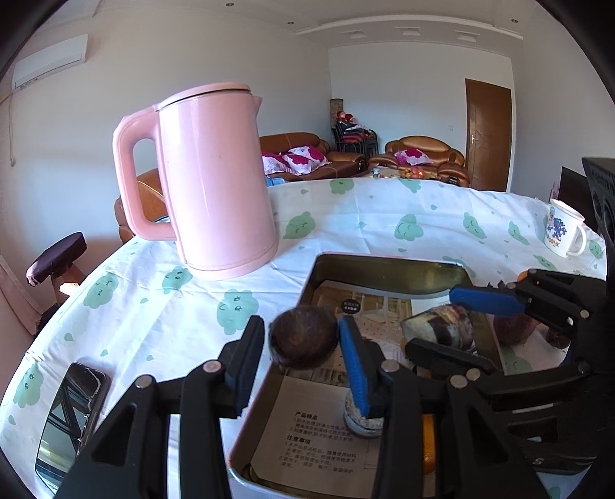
Question: Which one's nearer, the spot at [250, 310] or the spot at [288, 98]?
[A] the spot at [288, 98]
[B] the spot at [250, 310]
Answer: [B] the spot at [250, 310]

Question: Distance between the spot at [305, 455] and the spot at [264, 69] please
[A] 3.68 m
[B] 5.97 m
Answer: [A] 3.68 m

Question: Who's closer to the camera, the spot at [270, 137] or the spot at [133, 185]?
[A] the spot at [133, 185]
[B] the spot at [270, 137]
Answer: [A] the spot at [133, 185]

